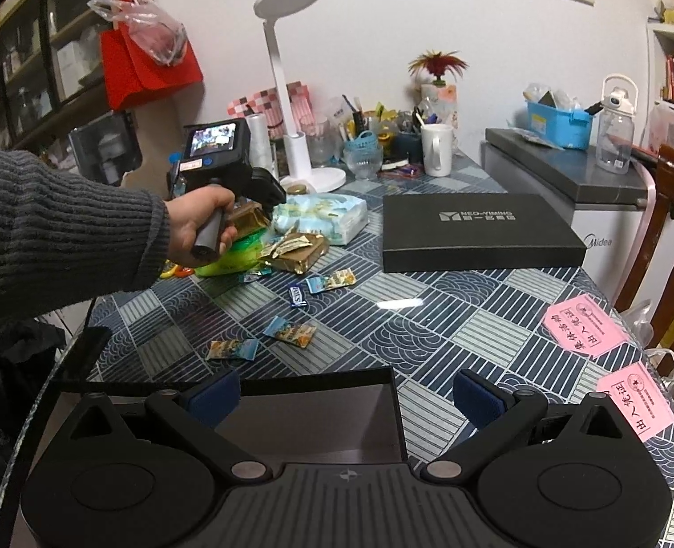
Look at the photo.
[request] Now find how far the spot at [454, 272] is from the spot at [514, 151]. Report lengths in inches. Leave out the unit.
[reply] 23.2
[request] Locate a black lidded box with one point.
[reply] [478, 231]
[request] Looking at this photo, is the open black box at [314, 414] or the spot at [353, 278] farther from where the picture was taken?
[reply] spot at [353, 278]
